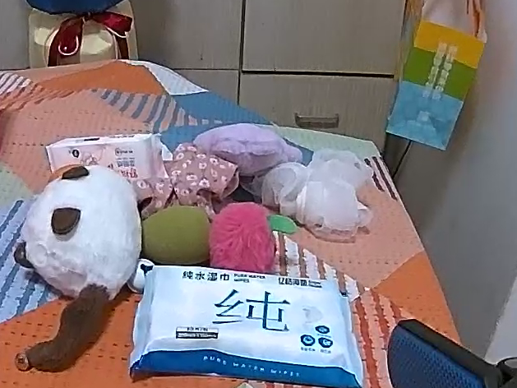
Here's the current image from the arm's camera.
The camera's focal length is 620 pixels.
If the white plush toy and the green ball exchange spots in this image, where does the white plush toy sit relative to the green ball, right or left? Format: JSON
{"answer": "right"}

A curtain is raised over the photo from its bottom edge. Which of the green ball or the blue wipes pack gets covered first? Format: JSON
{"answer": "the blue wipes pack"}

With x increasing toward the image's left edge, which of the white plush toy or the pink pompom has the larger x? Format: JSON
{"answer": "the white plush toy"}

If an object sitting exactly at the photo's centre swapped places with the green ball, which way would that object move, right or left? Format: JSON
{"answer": "left"}

